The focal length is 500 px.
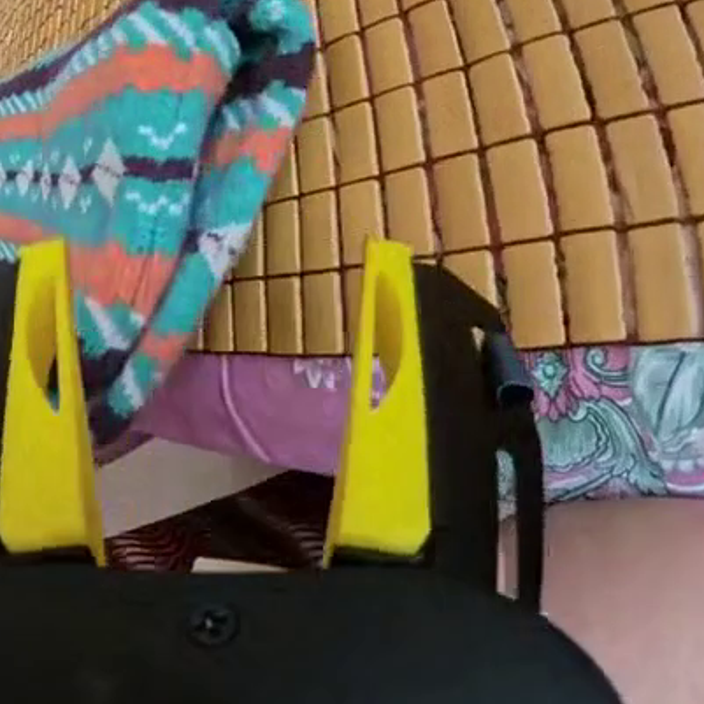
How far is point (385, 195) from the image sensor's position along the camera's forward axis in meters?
0.219

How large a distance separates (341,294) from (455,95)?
103 mm

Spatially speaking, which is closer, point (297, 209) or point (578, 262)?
point (578, 262)

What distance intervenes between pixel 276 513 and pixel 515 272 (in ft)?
1.487

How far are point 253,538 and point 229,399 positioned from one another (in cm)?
27.7

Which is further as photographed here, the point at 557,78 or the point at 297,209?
the point at 297,209

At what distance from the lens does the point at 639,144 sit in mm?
160

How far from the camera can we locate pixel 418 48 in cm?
20.2

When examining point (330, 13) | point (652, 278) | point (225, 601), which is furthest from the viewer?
point (330, 13)

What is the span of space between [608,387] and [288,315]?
149mm

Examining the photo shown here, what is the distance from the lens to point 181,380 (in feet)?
1.002

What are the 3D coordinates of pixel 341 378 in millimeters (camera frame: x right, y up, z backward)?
(-5, -13, -238)

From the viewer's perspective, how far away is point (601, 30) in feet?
0.525

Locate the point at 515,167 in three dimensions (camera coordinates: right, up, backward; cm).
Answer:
(6.7, 6.8, -18.5)

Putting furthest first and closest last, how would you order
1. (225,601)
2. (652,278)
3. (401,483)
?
(652,278) > (401,483) > (225,601)

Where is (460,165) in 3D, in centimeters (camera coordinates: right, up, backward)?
(4.8, 7.4, -19.7)

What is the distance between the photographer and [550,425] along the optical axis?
0.633ft

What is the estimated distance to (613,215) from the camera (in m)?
0.168

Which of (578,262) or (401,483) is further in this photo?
(578,262)

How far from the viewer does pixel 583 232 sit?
0.175 metres

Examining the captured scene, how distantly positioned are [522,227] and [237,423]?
0.612 feet

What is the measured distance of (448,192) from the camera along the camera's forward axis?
0.659 feet

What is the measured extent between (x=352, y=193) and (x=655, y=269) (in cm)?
13.4
